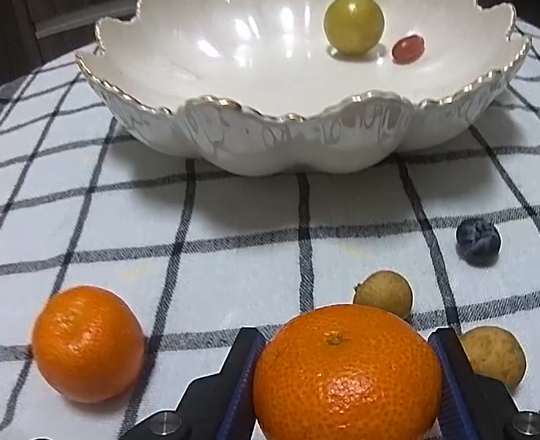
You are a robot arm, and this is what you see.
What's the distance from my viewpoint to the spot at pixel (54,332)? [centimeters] approx. 14.5 cm
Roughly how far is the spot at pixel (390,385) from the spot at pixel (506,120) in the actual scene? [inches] approx. 9.6 in
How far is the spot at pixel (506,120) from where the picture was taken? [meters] approx. 0.265 m
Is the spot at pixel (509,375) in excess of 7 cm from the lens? yes
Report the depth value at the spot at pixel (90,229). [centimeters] approx. 23.1 cm
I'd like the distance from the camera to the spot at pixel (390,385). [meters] approx. 0.089 m
